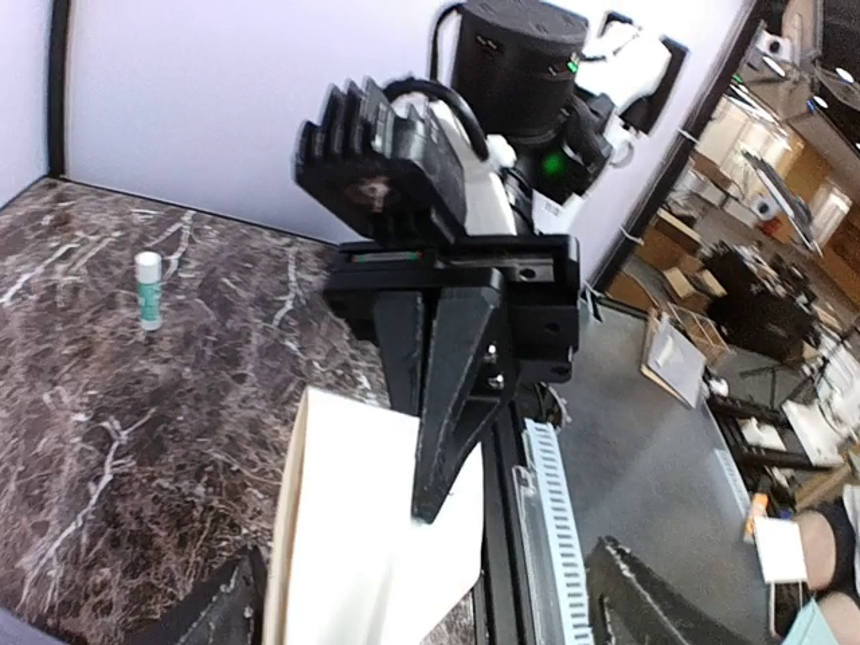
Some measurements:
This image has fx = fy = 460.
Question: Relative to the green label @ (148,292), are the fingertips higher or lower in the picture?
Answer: The fingertips are lower in the picture.

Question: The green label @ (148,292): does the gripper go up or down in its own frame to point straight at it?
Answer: In the gripper's own frame, pointing straight at the green label @ (148,292) requires the gripper to move down.

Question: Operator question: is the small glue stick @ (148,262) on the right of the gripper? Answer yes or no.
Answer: No

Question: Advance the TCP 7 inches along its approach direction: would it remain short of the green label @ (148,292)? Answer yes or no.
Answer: Yes

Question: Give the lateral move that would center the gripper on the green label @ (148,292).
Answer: Relative to the jaws, the side-to-side position of the green label @ (148,292) is 27.7 centimeters left.

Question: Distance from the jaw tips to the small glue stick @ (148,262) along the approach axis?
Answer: The forward distance from the fingertips along the tool axis to the small glue stick @ (148,262) is 32.1 centimeters.

